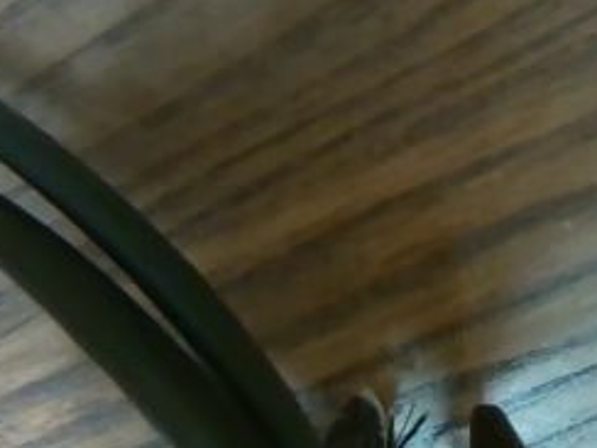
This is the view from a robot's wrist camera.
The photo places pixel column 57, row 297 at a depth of 9 cm.
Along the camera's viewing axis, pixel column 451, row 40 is 9 cm out.
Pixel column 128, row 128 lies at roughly 10 cm from the camera.
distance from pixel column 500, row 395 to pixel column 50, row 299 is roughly 6 cm
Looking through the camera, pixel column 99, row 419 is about 11 cm away.
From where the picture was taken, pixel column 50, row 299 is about 9 cm away.
